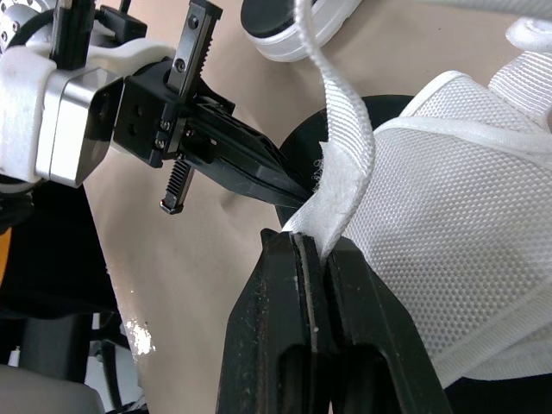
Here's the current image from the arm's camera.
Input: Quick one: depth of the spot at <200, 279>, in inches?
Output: 9.0 in
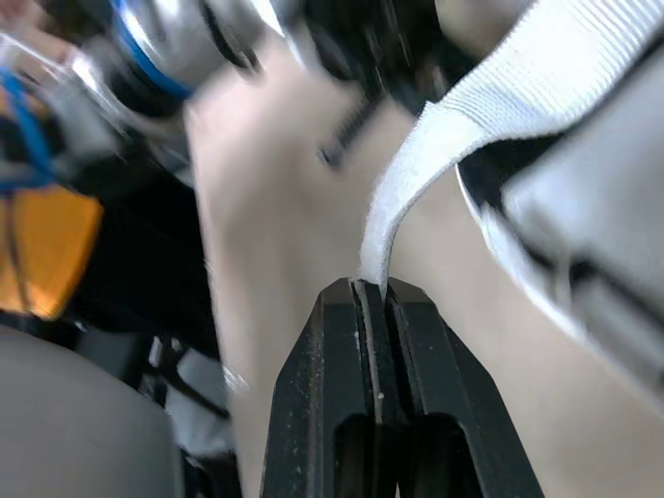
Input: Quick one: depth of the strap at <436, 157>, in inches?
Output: 3.1 in
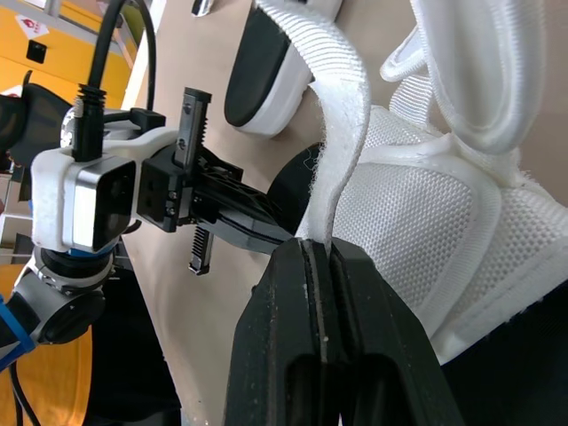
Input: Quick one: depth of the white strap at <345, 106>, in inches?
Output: 3.0 in
